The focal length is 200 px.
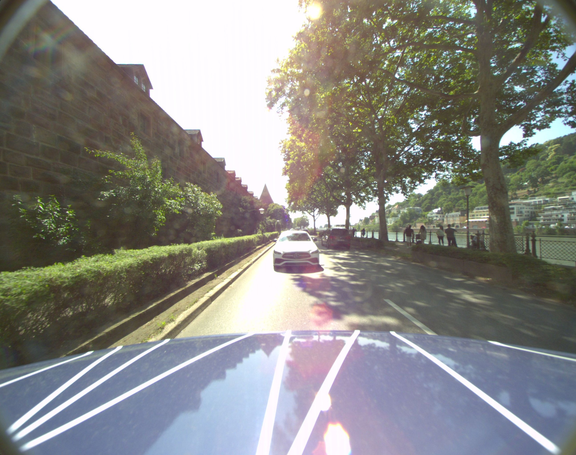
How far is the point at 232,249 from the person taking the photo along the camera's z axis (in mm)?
8332

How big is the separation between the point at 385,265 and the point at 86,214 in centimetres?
1214

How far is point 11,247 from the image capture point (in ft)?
16.5

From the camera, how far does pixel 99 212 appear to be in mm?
8426

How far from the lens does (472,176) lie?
17693mm

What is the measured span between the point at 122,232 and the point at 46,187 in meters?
2.70

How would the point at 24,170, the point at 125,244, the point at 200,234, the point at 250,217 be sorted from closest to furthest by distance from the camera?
the point at 24,170
the point at 125,244
the point at 200,234
the point at 250,217

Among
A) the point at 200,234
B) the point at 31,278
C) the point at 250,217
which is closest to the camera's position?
the point at 31,278

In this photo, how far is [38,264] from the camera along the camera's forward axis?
18.4 feet

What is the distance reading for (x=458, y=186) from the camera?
1841 centimetres

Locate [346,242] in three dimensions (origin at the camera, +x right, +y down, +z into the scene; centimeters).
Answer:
(406, 89, 1435)

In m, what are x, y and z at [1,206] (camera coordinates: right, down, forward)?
(-6.96, -0.57, 4.90)

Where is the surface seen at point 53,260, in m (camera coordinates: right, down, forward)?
(-6.60, 0.87, 5.66)

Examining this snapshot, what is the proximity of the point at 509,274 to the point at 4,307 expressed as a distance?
9281 millimetres

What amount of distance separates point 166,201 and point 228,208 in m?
18.2

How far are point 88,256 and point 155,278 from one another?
4.26 metres

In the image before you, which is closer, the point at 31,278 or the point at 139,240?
the point at 31,278

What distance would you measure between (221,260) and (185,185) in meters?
8.67

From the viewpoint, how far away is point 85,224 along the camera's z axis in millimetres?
6656

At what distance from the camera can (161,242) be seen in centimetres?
1254

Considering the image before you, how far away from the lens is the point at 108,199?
684cm

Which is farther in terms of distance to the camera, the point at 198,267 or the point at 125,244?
the point at 125,244

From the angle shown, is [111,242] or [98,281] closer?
[98,281]
